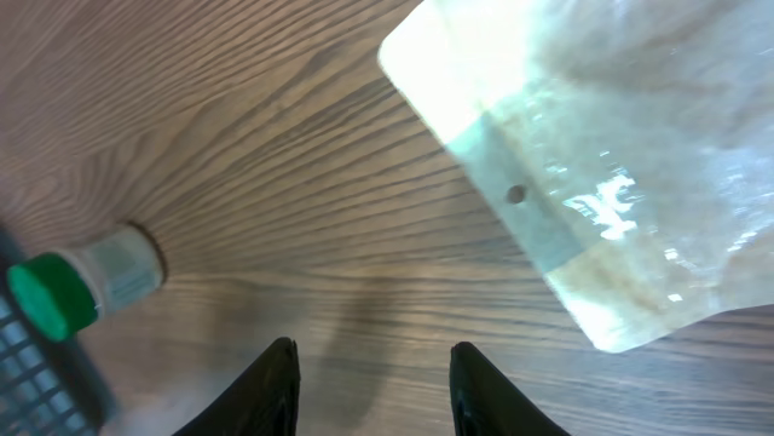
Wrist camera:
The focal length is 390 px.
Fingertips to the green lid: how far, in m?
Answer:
0.302 meters.
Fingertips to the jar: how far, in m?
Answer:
0.302 meters.
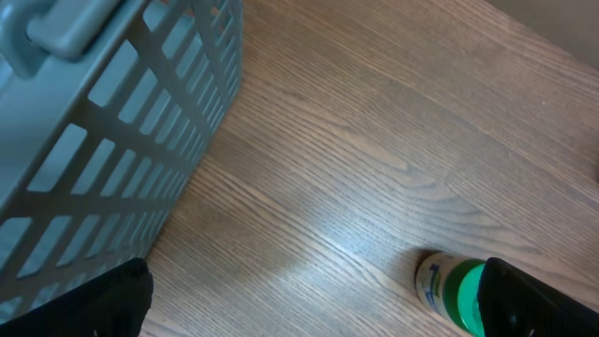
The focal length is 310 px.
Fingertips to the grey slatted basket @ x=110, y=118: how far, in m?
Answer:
0.092 meters.
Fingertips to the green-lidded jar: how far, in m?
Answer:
0.237 meters.
